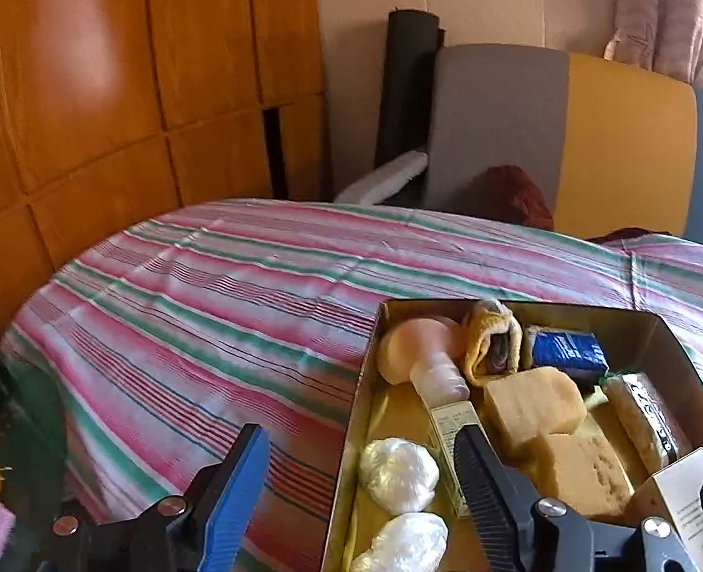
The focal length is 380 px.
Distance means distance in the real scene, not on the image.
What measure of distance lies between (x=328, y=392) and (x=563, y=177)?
87.9cm

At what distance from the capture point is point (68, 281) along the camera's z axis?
1.767ft

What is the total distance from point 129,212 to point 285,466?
2.512 feet

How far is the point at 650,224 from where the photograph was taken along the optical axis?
0.77m

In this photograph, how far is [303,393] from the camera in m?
0.31

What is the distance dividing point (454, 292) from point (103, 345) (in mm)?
414

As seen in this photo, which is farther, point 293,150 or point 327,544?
point 293,150

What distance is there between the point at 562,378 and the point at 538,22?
1220 millimetres

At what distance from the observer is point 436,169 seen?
3.412 ft

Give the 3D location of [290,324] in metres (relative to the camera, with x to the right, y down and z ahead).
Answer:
(-0.064, 0.039, 0.391)

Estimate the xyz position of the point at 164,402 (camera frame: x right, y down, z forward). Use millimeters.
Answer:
(-169, 101, 304)

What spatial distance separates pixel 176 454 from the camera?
0.26m

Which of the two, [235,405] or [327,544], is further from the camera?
[235,405]

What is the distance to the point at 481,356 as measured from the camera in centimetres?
26.9

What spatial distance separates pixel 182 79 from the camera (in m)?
0.80

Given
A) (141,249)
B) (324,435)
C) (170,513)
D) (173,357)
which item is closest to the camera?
(170,513)

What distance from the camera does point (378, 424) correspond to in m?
0.27

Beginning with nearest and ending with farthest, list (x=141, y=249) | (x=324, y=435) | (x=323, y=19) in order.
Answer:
1. (x=324, y=435)
2. (x=141, y=249)
3. (x=323, y=19)

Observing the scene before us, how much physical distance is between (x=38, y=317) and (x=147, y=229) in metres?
0.29

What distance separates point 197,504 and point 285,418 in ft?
0.73

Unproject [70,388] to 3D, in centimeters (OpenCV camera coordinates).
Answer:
(-29.3, 9.7, 30.8)

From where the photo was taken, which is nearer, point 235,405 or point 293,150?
point 235,405

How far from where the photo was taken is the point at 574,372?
263 millimetres
